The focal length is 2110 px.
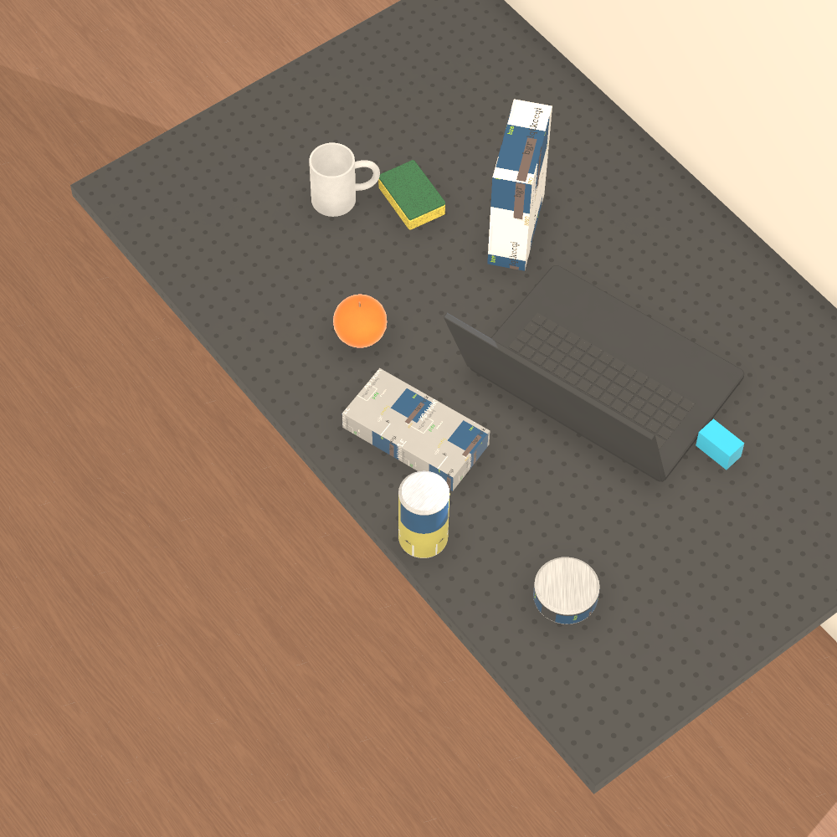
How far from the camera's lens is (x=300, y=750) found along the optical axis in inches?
136.76

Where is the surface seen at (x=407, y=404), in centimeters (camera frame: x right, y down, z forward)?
(-1.5, -1.9, 289.2)

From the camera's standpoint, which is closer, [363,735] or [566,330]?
[566,330]

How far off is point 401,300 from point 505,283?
0.506 ft

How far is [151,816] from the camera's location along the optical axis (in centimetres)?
340.9

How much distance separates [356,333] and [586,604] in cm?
51.3

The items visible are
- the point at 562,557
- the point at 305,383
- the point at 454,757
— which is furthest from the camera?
the point at 454,757

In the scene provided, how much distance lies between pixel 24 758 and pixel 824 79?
66.72 inches

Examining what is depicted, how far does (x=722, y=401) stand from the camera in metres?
2.930

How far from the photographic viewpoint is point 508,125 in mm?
2953

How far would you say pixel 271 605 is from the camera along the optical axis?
3.618 meters

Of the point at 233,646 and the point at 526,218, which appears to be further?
the point at 233,646

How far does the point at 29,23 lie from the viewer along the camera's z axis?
4343 millimetres

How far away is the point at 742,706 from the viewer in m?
3.522

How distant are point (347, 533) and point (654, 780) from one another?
686 millimetres

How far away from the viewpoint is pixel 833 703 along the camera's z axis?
138.85 inches

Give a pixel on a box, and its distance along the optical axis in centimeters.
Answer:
(415,428), 287.1 centimeters

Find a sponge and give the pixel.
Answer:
(412, 194)

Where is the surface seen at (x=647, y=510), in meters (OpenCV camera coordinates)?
(0.308, 0.125, 2.847)
